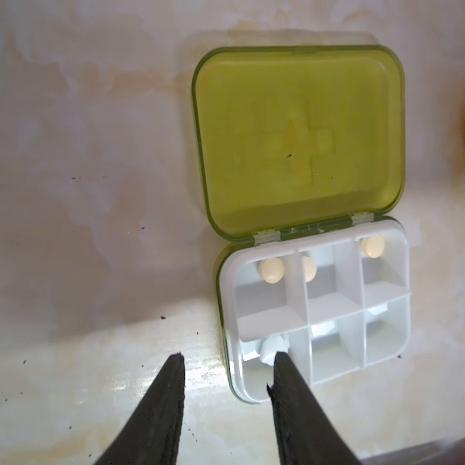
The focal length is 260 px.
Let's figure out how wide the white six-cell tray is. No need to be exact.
Roughly 0.07 m
